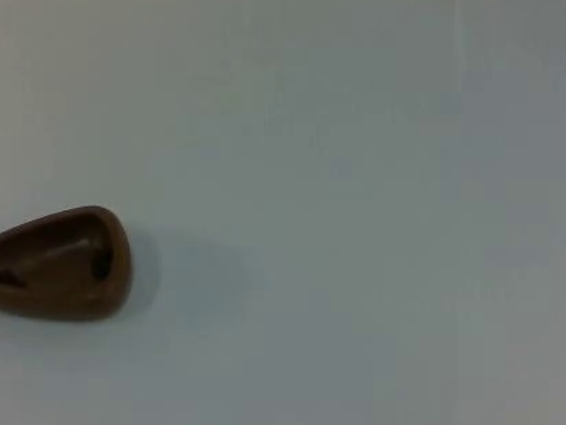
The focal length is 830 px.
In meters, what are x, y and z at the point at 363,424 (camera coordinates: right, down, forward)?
(0.042, 0.109, 0.428)

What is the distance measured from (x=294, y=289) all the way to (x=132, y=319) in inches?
3.77

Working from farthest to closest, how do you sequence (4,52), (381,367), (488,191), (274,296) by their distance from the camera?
1. (4,52)
2. (488,191)
3. (274,296)
4. (381,367)

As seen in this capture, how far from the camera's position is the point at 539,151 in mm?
573

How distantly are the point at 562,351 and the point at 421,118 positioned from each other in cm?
20.4

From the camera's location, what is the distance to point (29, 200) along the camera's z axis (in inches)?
21.28

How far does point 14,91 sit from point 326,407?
344mm

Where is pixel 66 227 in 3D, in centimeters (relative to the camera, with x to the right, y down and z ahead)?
(-12.9, 0.9, 49.6)

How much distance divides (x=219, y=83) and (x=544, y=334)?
0.298 metres

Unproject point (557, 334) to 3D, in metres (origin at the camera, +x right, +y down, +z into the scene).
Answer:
(0.152, 0.068, 0.468)

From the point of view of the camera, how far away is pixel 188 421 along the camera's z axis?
429 millimetres

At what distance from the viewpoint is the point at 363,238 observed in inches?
20.41

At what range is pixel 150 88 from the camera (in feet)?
2.038

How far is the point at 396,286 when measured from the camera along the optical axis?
49.2cm

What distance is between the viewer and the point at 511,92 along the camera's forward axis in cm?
61.7

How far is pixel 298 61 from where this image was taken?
0.645 m

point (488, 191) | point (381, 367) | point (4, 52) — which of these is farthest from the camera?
point (4, 52)

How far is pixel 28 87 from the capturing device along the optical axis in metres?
0.621

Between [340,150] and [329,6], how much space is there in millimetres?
173

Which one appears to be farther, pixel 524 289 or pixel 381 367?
pixel 524 289

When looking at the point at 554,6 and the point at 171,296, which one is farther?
the point at 554,6

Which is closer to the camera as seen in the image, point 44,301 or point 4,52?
point 44,301

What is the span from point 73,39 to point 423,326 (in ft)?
1.208
